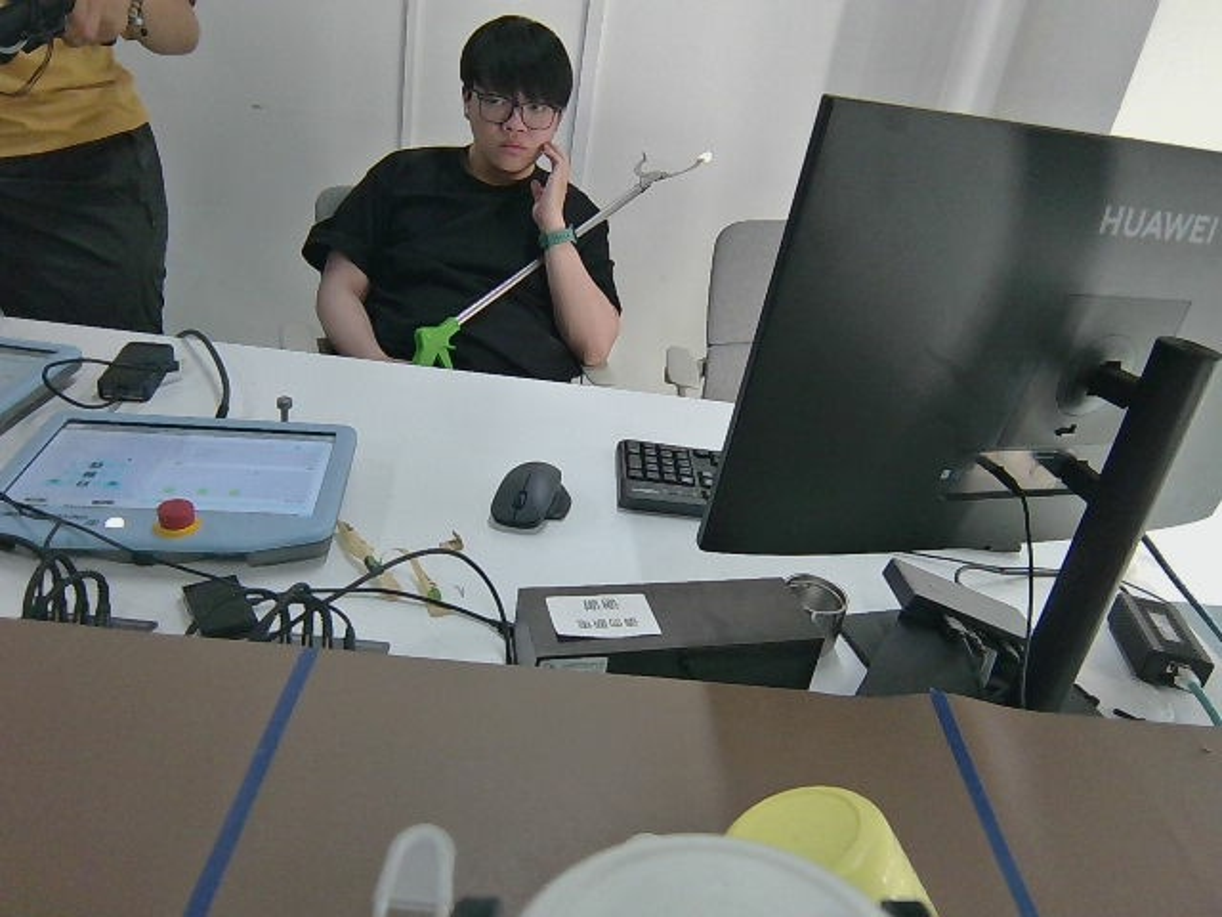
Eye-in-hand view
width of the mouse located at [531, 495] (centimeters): 7.4
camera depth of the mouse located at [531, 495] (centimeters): 87.6
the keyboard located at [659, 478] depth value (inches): 38.0
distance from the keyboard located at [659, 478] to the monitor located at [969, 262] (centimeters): 47.1
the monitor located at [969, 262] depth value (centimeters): 55.3
